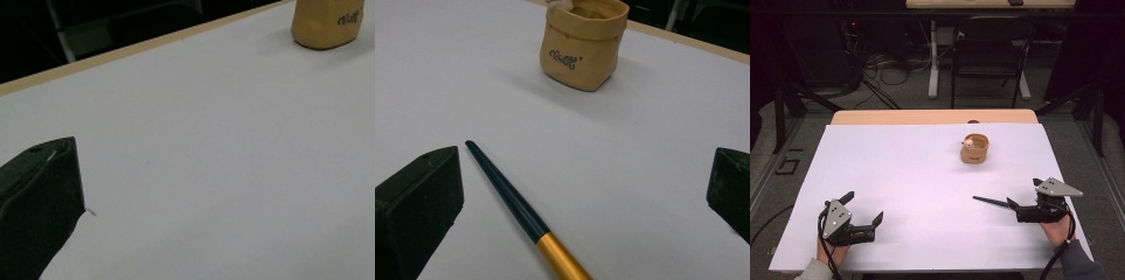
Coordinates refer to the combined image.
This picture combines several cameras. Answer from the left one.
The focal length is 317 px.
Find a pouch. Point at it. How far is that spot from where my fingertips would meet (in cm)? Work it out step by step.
Where the fingertips would meet: pixel (243, 153), depth ≈ 11.2 cm
Pouch: pixel (330, 9), depth ≈ 35.1 cm
Ahead = object depth − fingertip depth = 35.1 − 11.2 = 23.9 cm
Right of the fingertips ≈ 11.9 cm
Down from the fingertips ≈ -15.7 cm
Distance = √(ahead² + right² + down²) = √(23.9² + 11.9² + (-15.7)²) = 31.0 cm
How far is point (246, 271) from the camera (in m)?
0.166
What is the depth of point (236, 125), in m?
0.274
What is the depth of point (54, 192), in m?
0.078
